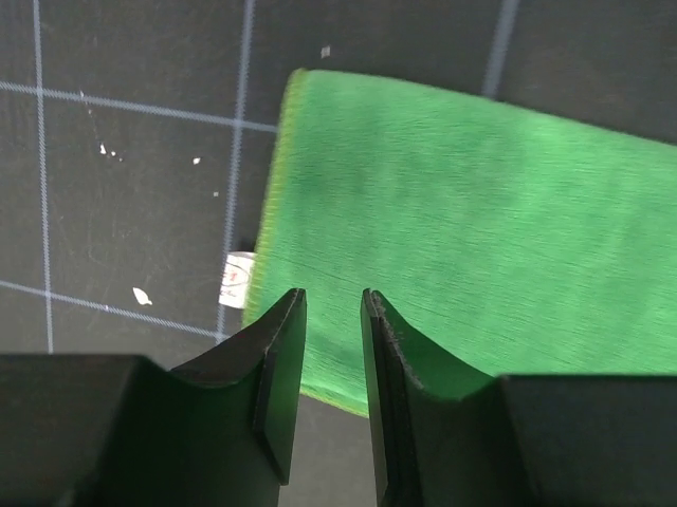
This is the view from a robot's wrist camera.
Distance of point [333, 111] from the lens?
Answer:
15.2 centimeters
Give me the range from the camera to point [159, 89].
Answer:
18.9 centimeters
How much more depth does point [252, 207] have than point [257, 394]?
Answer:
13.3 centimeters
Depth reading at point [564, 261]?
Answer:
16.0 centimeters
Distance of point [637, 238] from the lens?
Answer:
15.1 centimeters
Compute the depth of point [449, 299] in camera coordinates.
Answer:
17.4 centimeters
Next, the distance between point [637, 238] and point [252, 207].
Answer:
15.8 centimeters
